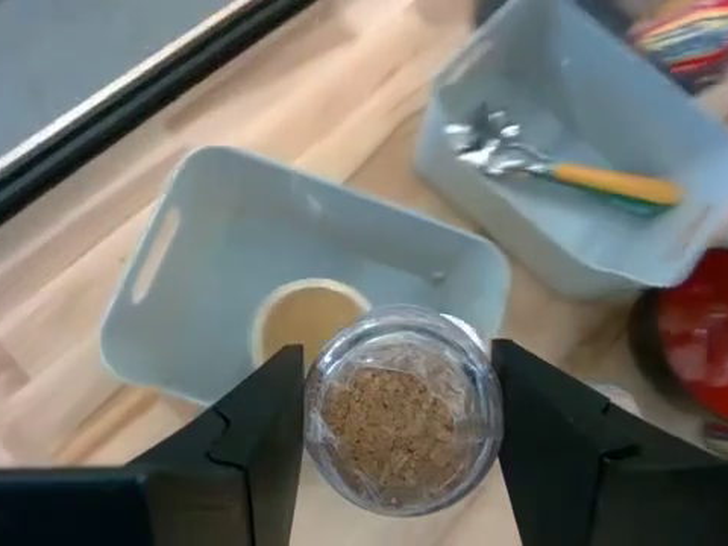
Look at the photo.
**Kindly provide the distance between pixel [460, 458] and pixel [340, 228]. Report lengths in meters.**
0.244 m

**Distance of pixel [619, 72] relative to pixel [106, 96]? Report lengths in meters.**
0.362 m

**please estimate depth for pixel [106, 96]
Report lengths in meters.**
0.342 m

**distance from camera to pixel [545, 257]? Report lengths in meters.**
0.340 m

